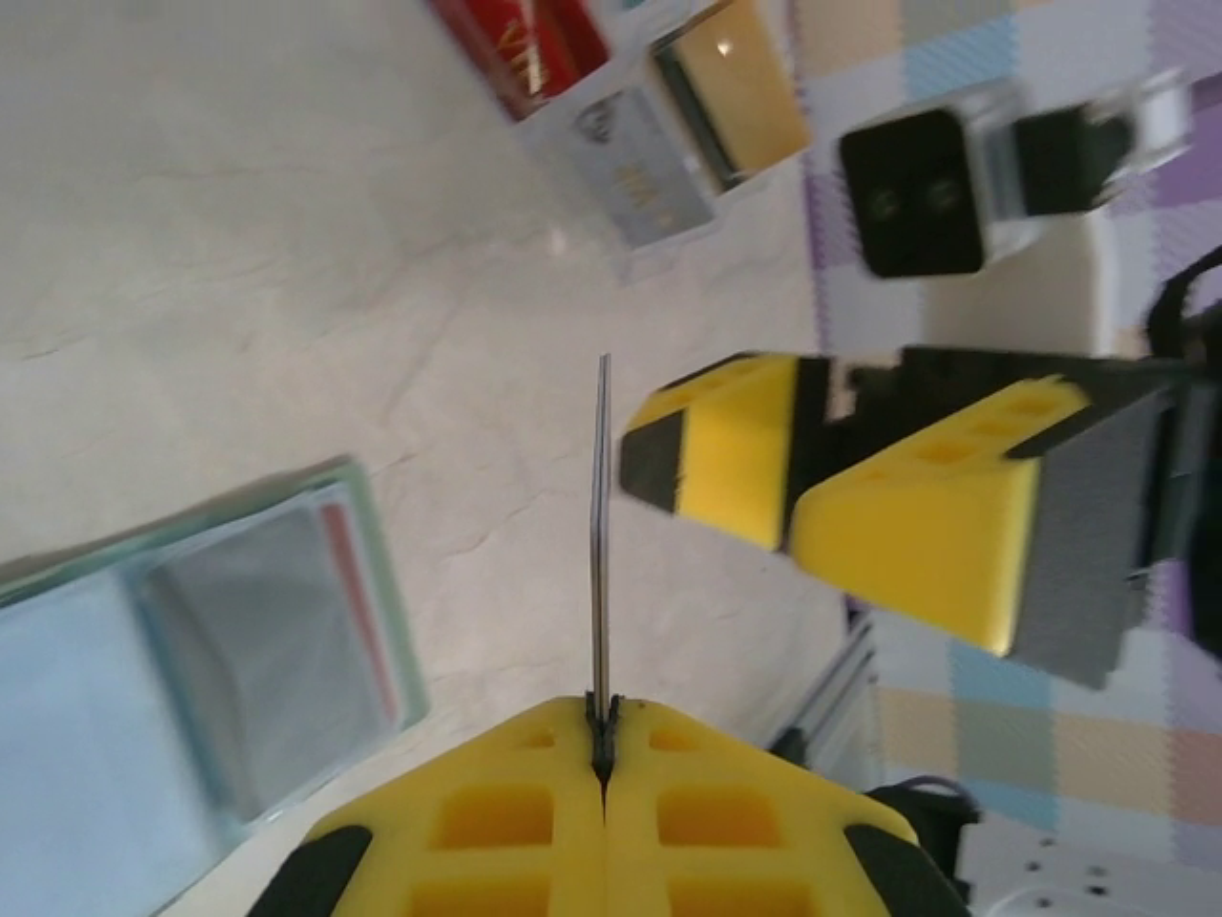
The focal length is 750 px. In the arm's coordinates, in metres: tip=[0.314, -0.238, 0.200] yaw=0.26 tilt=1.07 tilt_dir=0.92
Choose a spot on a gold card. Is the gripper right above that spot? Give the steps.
Gold card: at (736, 86)
Spot straight below the gripper: (52, 645)
Error right in the image: about 0.241 m
Error up in the image: about 0.245 m
Image right, in the arm's axes = (cos(yaw), sin(yaw)) = (cos(0.26), sin(0.26)) = (0.966, 0.257)
Image up, in the arm's axes = (-sin(yaw), cos(yaw)) = (-0.257, 0.966)
Move = error right * image right + error up * image up = 0.241 * (0.966, 0.257) + 0.245 * (-0.257, 0.966) = (0.170, 0.299) m
New position = tip + move = (0.314, -0.238) + (0.170, 0.299) = (0.484, 0.061) m
Distance to move = sqrt(0.170^2 + 0.299^2) = 0.344 m
Lined up (within 0.02 m)? 0.344 >= 0.02, so no
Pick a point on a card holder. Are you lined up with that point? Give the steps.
Card holder: at (210, 669)
Spot straight below the gripper: (52, 645)
Error right in the image: about 0.041 m
Error up in the image: about -0.012 m
Image right, in the arm's axes = (cos(yaw), sin(yaw)) = (cos(0.26), sin(0.26)) = (0.966, 0.257)
Image up, in the arm's axes = (-sin(yaw), cos(yaw)) = (-0.257, 0.966)
Move = error right * image right + error up * image up = 0.041 * (0.966, 0.257) + (-0.012) * (-0.257, 0.966) = (0.043, -0.001) m
New position = tip + move = (0.314, -0.238) + (0.043, -0.001) = (0.357, -0.239) m
Distance to move = sqrt(0.043^2 + (-0.001)^2) = 0.043 m
Lined up (within 0.02 m)? 0.043 >= 0.02, so no
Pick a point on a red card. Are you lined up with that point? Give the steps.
Red card: at (516, 39)
Spot straight below the gripper: (52, 645)
Error right in the image: about 0.144 m
Error up in the image: about 0.239 m
Image right, in the arm's axes = (cos(yaw), sin(yaw)) = (cos(0.26), sin(0.26)) = (0.966, 0.257)
Image up, in the arm's axes = (-sin(yaw), cos(yaw)) = (-0.257, 0.966)
Move = error right * image right + error up * image up = 0.144 * (0.966, 0.257) + 0.239 * (-0.257, 0.966) = (0.078, 0.268) m
New position = tip + move = (0.314, -0.238) + (0.078, 0.268) = (0.392, 0.030) m
Distance to move = sqrt(0.078^2 + 0.268^2) = 0.279 m
Lined up (within 0.02 m)? 0.279 >= 0.02, so no
